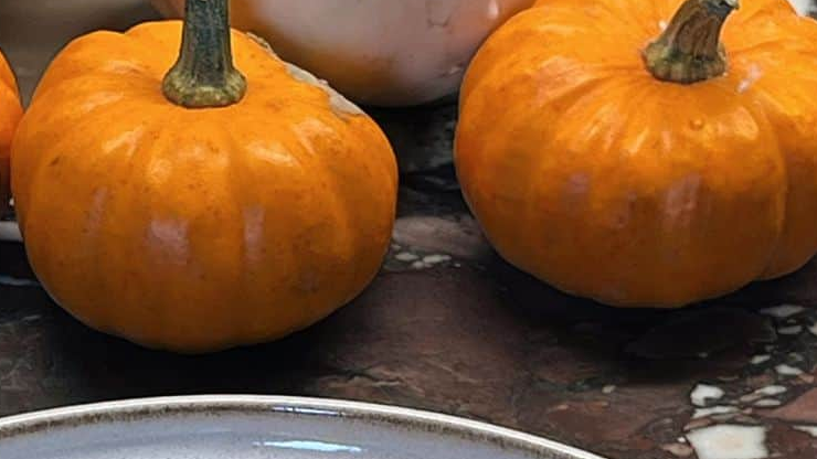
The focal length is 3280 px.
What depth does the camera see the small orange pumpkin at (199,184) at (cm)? 64.1 cm
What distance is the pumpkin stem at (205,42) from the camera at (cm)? 65.2 cm
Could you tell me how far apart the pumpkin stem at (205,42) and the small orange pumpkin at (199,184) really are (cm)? 3.2 cm
